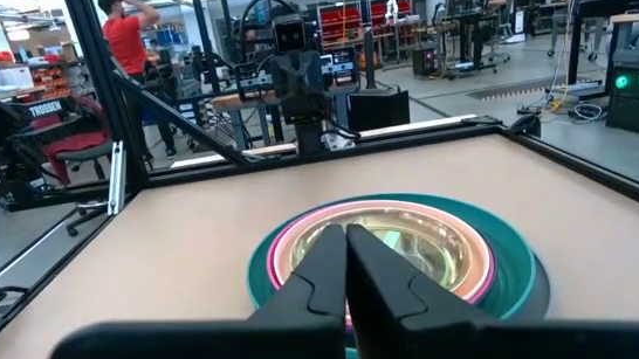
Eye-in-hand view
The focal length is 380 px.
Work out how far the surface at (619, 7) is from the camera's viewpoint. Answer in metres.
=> 3.64 m
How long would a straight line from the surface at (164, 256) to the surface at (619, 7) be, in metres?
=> 4.65 m
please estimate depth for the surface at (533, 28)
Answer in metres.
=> 5.15 m
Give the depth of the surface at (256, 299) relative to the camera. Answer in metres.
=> 0.32 m
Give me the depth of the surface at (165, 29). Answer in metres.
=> 3.96 m
